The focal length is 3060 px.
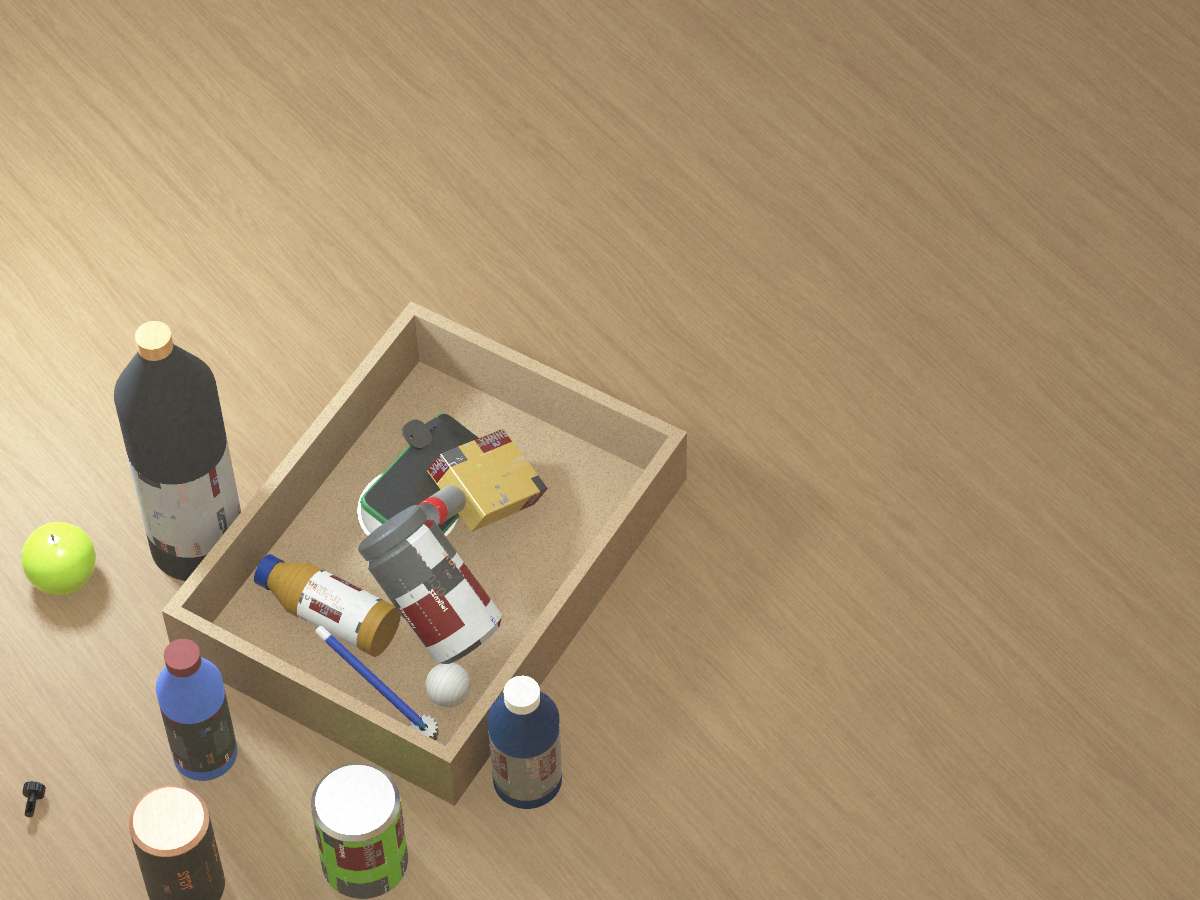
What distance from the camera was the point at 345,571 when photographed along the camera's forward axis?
279.2 cm

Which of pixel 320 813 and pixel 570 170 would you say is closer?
pixel 320 813

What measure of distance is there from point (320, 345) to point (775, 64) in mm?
575

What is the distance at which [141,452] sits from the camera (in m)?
2.637

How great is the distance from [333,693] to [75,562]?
0.287m

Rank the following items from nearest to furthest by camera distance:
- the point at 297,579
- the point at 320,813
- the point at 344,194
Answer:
the point at 320,813 → the point at 297,579 → the point at 344,194

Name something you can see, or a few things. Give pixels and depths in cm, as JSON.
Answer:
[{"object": "battery", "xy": [444, 504], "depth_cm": 273.0}, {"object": "box", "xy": [489, 478], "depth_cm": 278.2}]

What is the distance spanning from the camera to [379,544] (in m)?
2.646

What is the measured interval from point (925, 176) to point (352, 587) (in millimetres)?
750

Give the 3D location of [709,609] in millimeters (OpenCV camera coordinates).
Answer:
(99, 144, 2767)

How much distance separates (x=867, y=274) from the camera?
2.988 meters

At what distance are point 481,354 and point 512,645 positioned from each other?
0.951ft

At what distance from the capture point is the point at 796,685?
2.719m

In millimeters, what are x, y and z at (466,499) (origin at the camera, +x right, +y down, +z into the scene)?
(-120, 45, 2764)

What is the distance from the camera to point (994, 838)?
2.628m

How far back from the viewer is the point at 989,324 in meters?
2.950

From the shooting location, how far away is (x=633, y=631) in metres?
2.754
